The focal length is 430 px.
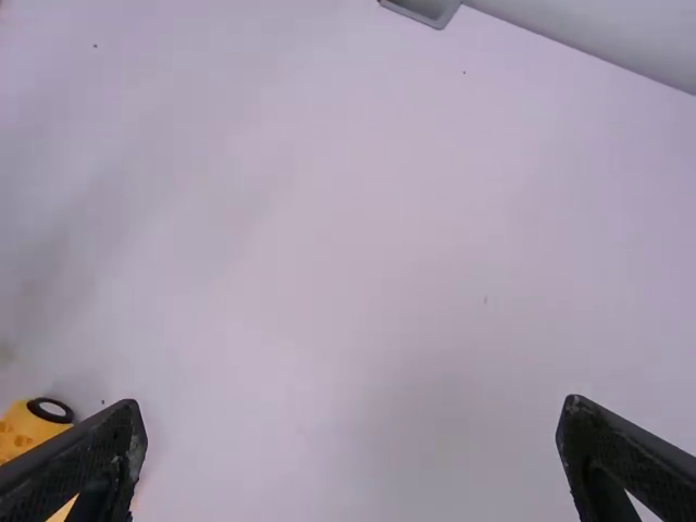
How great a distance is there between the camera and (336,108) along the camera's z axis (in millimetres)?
329

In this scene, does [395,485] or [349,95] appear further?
[349,95]

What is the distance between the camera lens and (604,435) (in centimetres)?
7.8

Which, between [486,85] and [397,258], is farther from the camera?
[486,85]

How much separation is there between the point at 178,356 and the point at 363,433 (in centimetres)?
13.4

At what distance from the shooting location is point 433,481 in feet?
0.828

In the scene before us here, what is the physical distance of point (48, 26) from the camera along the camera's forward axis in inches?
15.10

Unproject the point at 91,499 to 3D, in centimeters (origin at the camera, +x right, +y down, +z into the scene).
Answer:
(-5.0, 4.5, 8.1)

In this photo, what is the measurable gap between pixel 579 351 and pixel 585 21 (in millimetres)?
250

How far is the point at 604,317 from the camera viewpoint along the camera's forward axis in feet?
0.876

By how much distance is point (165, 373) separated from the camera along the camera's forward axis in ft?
0.941

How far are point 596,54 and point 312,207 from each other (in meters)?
0.260

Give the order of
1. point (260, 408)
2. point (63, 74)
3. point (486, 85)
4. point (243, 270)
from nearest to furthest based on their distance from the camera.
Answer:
1. point (260, 408)
2. point (243, 270)
3. point (486, 85)
4. point (63, 74)

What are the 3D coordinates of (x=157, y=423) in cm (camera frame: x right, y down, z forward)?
(-12.6, 10.4, 27.8)

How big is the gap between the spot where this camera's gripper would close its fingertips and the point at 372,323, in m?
0.187

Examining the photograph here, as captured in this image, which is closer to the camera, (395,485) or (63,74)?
(395,485)

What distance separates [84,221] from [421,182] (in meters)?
0.257

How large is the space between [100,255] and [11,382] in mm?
106

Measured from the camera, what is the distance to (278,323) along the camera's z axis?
0.944ft

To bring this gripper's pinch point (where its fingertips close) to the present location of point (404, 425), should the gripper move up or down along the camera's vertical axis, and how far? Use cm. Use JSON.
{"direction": "down", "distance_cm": 6.4}

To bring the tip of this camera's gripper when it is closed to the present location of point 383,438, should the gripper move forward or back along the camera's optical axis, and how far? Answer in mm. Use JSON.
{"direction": "forward", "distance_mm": 167}

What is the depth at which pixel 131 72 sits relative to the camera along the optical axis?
36.0cm

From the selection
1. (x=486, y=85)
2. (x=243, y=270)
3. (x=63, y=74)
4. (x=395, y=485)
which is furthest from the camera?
(x=63, y=74)

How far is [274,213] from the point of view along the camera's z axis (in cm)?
31.0

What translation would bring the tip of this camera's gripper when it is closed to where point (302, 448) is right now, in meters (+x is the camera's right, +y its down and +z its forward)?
(-0.030, 0.079, 0.170)

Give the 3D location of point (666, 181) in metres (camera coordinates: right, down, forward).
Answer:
(0.215, -0.058, 0.287)
